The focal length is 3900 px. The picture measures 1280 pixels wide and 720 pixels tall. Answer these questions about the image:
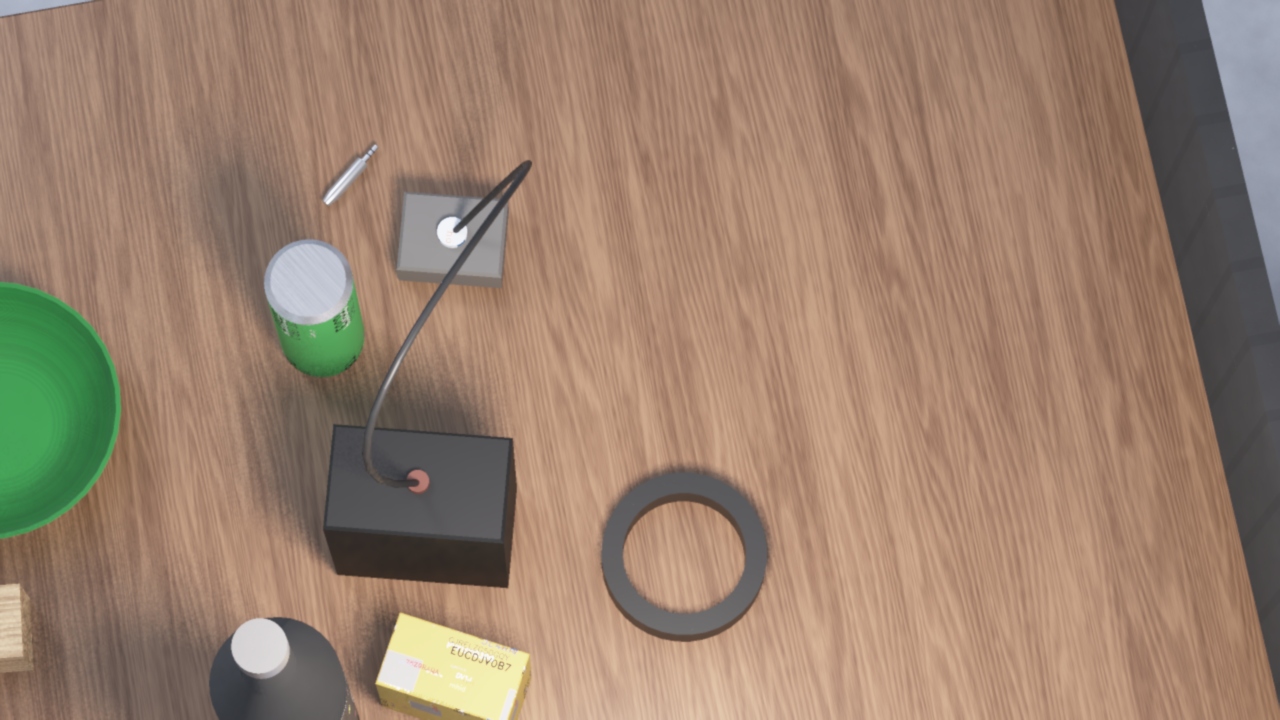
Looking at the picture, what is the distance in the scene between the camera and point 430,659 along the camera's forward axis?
7.617ft

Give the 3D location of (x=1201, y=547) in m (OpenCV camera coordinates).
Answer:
(0.350, 0.117, 2.430)

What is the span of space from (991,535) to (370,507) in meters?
0.40

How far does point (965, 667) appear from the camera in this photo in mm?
2409

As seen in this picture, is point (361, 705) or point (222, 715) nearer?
point (222, 715)

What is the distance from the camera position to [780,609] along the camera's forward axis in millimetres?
2417

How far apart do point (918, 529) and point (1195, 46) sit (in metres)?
0.34

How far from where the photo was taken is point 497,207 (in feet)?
7.15

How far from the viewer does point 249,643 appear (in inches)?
82.77

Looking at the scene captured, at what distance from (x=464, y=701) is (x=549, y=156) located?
378 mm

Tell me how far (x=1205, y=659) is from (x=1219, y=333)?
0.668 ft

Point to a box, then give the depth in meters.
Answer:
(451, 674), 2.319 meters

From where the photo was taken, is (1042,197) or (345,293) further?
(1042,197)

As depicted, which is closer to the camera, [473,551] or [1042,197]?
[473,551]

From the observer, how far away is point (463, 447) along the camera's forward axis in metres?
2.30

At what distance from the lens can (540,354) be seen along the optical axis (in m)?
2.46

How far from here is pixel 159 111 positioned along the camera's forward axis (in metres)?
2.49

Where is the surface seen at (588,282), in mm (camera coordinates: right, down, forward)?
(-33, -49, 2469)
